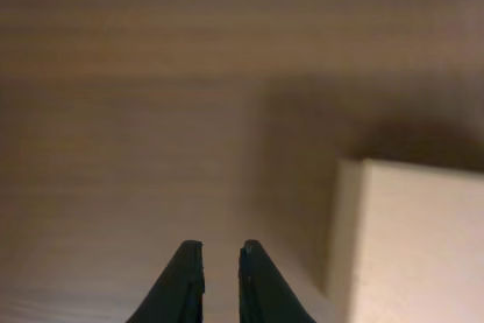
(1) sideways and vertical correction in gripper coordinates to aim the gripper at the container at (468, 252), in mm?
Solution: You'd move 164 millimetres right and 115 millimetres down.
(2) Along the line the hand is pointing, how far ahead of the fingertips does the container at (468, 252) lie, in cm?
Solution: 11.7 centimetres from the fingertips.
